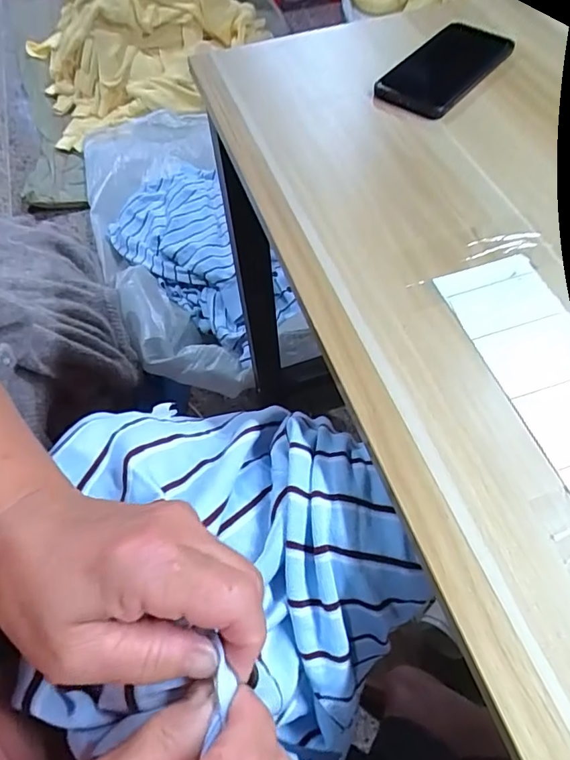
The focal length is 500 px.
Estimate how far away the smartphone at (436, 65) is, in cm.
52.7
